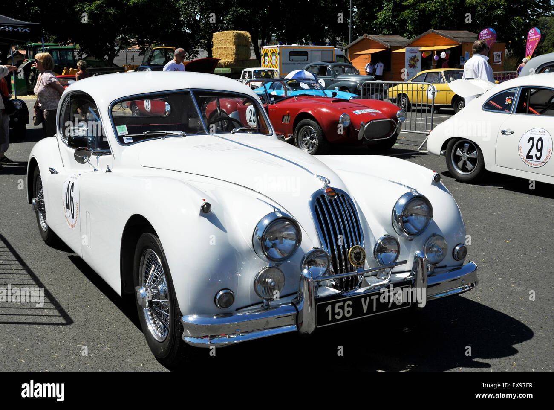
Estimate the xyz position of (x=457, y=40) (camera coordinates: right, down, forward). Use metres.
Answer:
(9.17, -8.36, 27.31)

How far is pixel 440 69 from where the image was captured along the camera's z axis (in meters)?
18.3

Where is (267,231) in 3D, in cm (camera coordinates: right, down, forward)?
(-5, 14, 283)

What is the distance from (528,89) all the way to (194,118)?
5.02 meters

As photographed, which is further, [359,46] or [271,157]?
[359,46]

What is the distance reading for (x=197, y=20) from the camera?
124ft

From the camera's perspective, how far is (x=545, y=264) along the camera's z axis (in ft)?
15.7

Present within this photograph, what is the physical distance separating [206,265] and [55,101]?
22.8ft

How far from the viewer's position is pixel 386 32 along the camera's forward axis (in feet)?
120

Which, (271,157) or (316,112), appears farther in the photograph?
(316,112)

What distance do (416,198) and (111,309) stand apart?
2.33m

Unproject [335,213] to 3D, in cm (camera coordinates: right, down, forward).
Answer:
(35, 5, 321)

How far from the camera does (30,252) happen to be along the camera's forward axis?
5.20 metres

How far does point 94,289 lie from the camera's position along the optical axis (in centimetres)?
432

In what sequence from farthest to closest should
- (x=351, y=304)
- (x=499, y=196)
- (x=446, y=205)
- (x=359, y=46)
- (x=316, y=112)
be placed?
1. (x=359, y=46)
2. (x=316, y=112)
3. (x=499, y=196)
4. (x=446, y=205)
5. (x=351, y=304)

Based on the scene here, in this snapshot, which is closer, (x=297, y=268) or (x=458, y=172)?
(x=297, y=268)

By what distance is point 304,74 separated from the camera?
13531 millimetres

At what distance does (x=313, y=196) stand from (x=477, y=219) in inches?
144

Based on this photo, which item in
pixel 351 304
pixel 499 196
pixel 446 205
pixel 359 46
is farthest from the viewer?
pixel 359 46

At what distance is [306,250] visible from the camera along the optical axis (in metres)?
3.00

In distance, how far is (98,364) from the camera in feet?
10.5

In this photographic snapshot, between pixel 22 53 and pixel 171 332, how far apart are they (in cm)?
4892

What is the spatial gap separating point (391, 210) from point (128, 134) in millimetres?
2099
